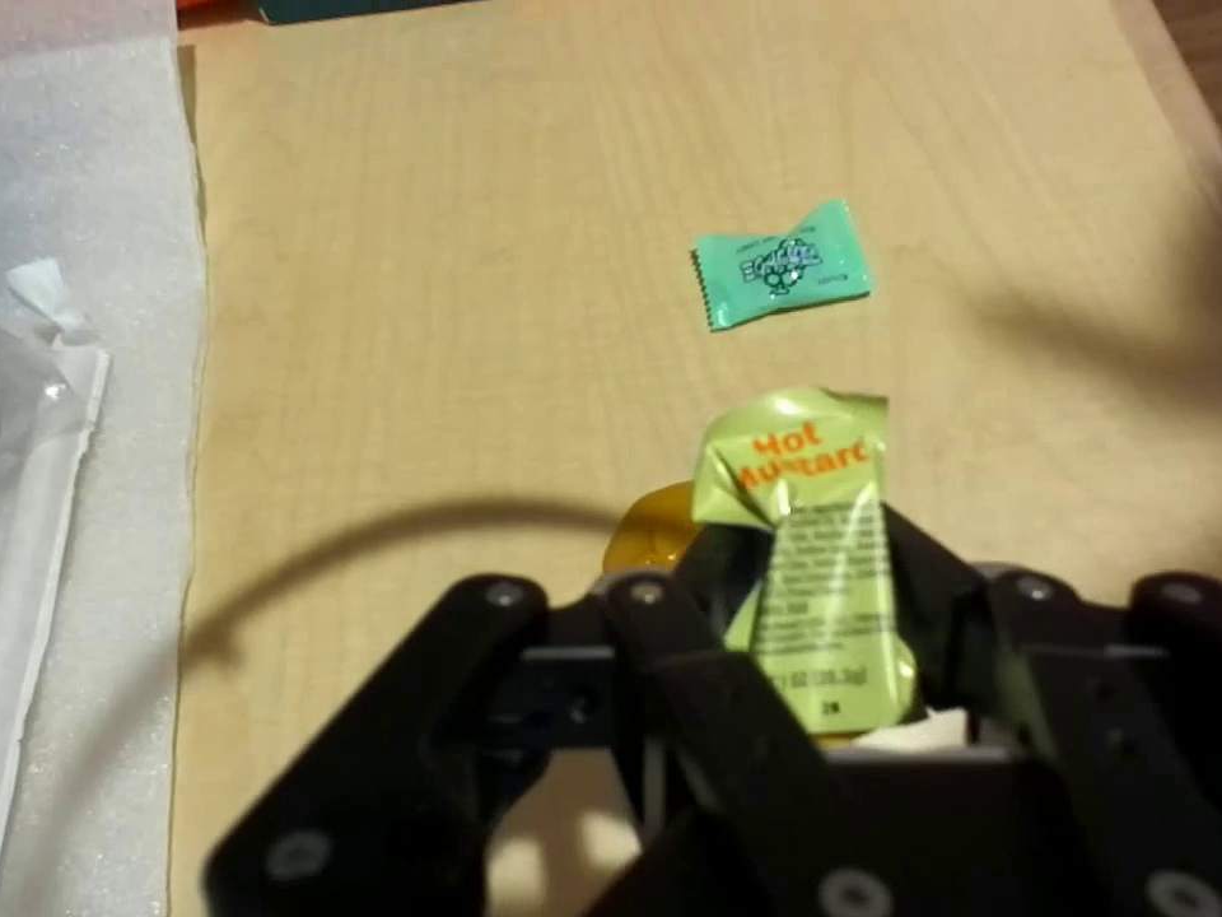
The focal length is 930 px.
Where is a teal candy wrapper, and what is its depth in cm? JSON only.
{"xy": [783, 266], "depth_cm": 32.1}
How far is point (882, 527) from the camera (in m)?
0.15
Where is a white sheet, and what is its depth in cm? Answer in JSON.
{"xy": [135, 203], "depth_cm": 34.7}
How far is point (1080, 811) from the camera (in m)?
0.08
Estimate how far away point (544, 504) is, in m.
0.30
